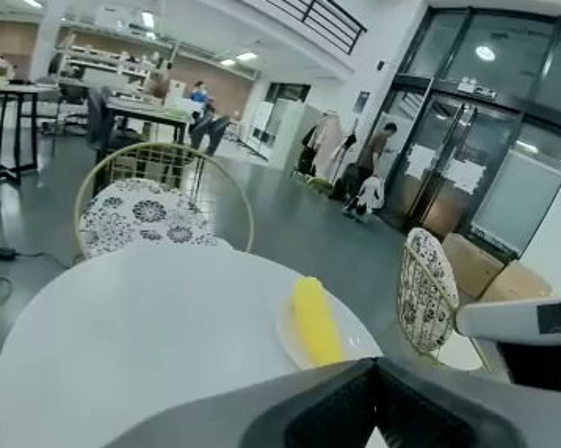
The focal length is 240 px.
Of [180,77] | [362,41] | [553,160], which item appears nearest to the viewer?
[553,160]

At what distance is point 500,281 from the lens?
141.0cm

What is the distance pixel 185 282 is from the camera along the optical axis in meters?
0.39

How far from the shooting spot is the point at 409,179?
3.43m

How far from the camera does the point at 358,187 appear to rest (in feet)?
13.22

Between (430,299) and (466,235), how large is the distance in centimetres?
299.8

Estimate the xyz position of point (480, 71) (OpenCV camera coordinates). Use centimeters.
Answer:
(282.0, -254.7, 247.4)

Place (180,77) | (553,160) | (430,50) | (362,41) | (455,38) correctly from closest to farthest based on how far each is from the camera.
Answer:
(553,160) → (455,38) → (430,50) → (362,41) → (180,77)

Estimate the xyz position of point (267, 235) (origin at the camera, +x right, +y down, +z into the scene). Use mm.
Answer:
(-122, 105, 2228)

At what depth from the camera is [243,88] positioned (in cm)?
636.6

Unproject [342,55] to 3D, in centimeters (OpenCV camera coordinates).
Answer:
(97.0, -334.7, 411.4)

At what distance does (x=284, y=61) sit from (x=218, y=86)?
2.00m

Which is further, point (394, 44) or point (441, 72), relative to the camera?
point (394, 44)

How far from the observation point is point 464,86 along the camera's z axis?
2.65 m

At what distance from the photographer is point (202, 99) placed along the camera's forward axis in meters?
5.92

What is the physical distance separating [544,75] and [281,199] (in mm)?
4191

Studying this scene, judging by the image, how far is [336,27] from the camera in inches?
153.28

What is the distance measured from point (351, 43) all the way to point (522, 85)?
133.22 inches

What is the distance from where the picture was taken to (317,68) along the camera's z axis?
14.881ft

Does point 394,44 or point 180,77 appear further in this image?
point 180,77

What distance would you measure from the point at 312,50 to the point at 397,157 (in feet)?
8.52

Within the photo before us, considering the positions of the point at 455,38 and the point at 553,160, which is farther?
the point at 455,38

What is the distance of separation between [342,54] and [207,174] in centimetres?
343.1
